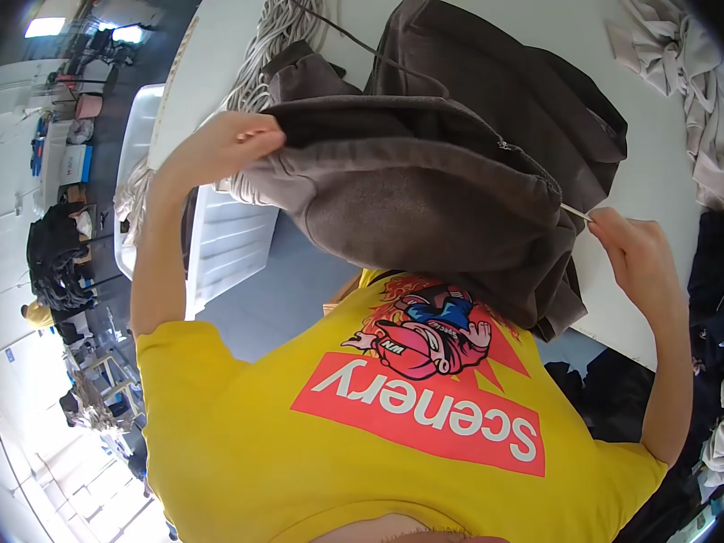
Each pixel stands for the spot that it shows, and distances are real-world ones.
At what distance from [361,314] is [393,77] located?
0.35 metres

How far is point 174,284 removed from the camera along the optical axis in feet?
0.86

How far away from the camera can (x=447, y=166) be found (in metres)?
0.21

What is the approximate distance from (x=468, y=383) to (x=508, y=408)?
45 mm

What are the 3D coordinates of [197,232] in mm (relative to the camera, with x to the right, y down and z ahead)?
(-552, -136, 813)

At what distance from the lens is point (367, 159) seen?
9.52 inches

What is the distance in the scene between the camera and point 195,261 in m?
0.86

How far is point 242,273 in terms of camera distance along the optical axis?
1301 mm

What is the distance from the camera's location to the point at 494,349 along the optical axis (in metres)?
0.26

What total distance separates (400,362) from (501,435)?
108mm

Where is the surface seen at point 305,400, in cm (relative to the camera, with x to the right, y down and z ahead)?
(-4.2, 9.6, 18.9)

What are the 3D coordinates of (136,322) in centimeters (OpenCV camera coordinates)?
(-26.4, 5.6, 24.3)

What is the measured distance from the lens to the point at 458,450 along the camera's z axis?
161 mm

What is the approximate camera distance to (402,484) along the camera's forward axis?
13.1 centimetres

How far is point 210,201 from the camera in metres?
0.81

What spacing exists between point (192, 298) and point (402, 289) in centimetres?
90.1

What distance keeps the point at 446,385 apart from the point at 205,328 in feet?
0.89

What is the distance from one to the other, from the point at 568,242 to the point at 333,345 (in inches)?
11.16
